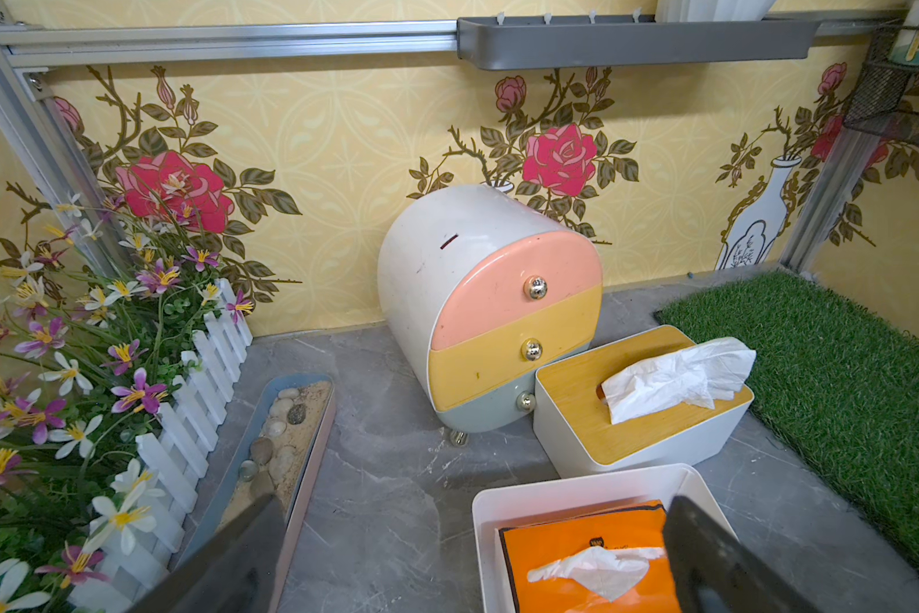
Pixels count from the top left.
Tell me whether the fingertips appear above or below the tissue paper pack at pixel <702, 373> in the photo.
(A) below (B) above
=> (A) below
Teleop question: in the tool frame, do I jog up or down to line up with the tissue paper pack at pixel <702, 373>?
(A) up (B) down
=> (B) down
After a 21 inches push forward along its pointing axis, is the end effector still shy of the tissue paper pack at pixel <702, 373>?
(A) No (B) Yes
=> (A) No
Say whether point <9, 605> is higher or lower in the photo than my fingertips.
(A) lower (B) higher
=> (A) lower
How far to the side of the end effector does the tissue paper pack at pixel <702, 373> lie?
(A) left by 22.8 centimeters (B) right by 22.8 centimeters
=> (B) right by 22.8 centimeters
